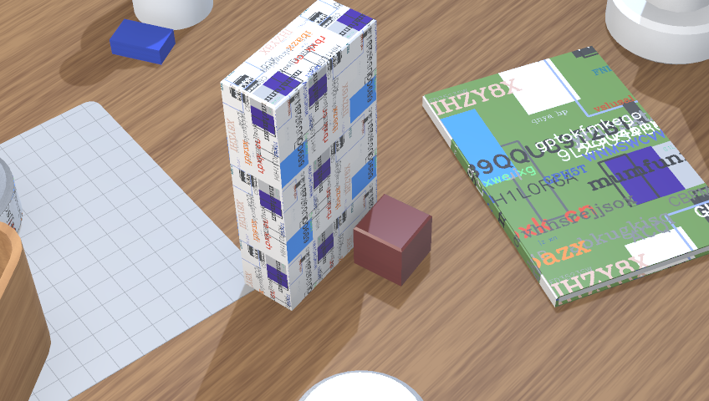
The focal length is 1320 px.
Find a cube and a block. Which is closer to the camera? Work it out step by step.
Cube: at (392, 239), depth ≈ 78.7 cm
Block: at (142, 41), depth ≈ 94.8 cm
Depths: 78.7 < 94.8
Closer: cube
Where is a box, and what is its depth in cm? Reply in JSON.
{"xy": [303, 148], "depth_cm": 71.5}
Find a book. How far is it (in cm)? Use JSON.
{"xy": [575, 173], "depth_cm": 85.7}
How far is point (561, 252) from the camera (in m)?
0.811
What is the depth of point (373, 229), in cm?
79.3
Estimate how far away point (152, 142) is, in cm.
89.6
